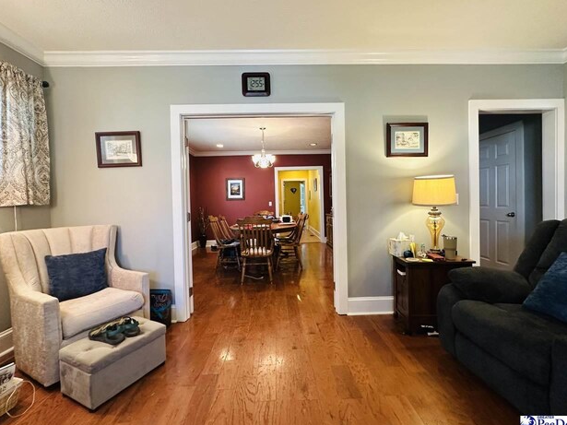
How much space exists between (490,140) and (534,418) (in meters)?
3.69

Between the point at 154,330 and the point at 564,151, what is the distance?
13.1 ft

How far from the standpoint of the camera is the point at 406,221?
270 centimetres

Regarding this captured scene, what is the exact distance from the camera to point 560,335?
1286 mm

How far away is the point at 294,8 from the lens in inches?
78.4

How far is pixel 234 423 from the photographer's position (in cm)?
138

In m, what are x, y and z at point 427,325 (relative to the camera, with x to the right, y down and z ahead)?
(1.21, 0.95, 2.27)

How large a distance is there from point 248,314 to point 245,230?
131cm

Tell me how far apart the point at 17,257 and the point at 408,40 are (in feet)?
11.6

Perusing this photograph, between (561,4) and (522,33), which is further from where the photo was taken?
(522,33)

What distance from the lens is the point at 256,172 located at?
709 cm

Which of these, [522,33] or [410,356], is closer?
[410,356]

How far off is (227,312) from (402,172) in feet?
7.45

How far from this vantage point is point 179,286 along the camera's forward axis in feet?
8.57

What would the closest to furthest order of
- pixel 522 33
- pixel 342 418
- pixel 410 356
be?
1. pixel 342 418
2. pixel 410 356
3. pixel 522 33

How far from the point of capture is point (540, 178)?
314 cm

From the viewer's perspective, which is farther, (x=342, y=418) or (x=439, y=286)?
(x=439, y=286)

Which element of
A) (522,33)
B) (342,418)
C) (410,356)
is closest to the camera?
(342,418)

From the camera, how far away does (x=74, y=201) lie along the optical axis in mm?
2602

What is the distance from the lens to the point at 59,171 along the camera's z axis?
8.46 feet

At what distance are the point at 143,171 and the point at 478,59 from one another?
343 centimetres

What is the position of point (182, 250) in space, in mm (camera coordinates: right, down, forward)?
(-985, 368, 2619)

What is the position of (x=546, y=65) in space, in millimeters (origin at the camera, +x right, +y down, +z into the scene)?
(2577, -1437, 2663)
